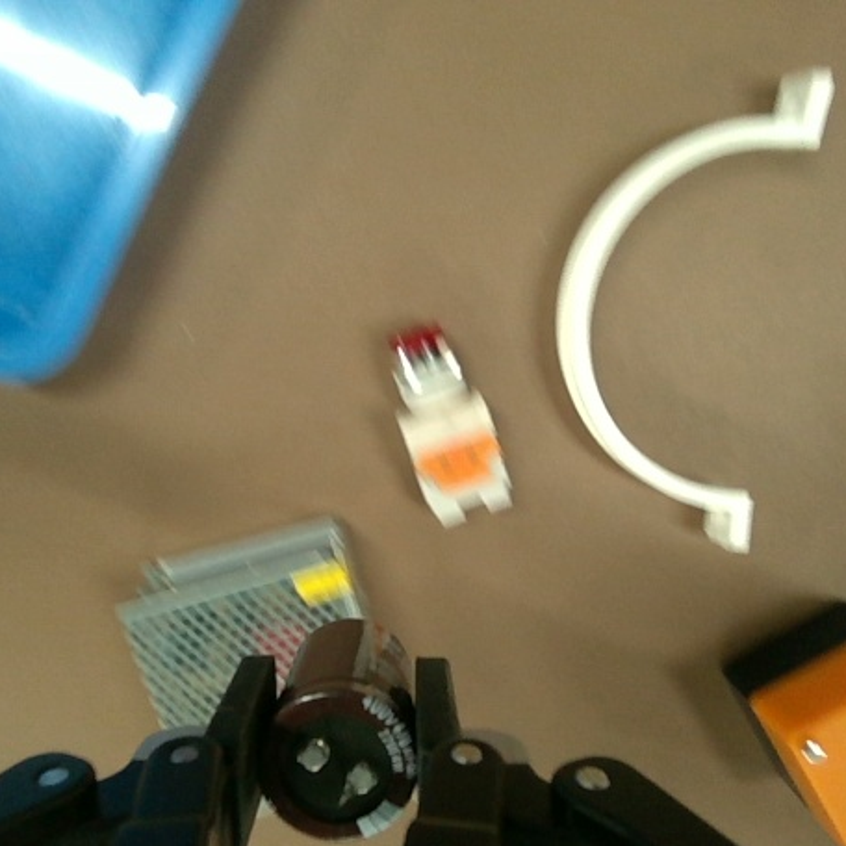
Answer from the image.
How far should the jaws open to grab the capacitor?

2.7 cm

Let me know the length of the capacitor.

4.6 cm

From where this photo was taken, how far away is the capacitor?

13.4 cm

